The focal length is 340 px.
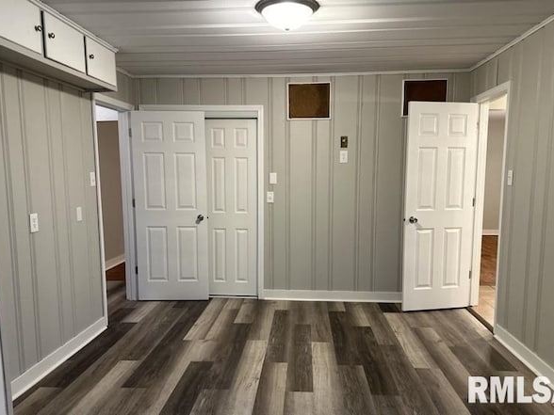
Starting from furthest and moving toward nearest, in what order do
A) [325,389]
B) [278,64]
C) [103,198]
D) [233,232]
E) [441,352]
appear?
[103,198] → [233,232] → [278,64] → [441,352] → [325,389]

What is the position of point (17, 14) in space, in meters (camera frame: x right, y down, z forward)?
(-1.40, -1.04, 1.85)

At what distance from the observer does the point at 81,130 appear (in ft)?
9.06

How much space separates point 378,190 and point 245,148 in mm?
1487

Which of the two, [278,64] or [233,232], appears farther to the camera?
[233,232]

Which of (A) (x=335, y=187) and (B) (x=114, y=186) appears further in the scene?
(B) (x=114, y=186)

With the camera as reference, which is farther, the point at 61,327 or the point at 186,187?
the point at 186,187

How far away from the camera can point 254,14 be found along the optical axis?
217 centimetres

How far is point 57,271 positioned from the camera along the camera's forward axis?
98.0 inches

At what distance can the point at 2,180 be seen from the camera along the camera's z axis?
2.03 meters

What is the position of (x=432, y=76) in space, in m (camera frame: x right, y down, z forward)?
(1.59, -1.33, 3.44)

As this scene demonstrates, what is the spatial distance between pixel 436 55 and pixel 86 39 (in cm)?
280

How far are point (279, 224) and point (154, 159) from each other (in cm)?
147

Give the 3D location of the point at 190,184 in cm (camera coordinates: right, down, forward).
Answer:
(-91, -24, 360)

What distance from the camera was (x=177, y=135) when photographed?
3.54m

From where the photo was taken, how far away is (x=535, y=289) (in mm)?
2377

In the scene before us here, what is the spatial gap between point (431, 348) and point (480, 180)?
5.66 ft

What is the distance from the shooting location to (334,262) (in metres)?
3.70

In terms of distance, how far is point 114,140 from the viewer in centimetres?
514

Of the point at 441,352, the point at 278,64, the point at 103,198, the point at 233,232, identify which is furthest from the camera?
the point at 103,198

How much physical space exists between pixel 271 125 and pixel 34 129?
2.08 meters

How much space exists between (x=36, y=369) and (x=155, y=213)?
172 centimetres

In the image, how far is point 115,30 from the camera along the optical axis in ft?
7.96
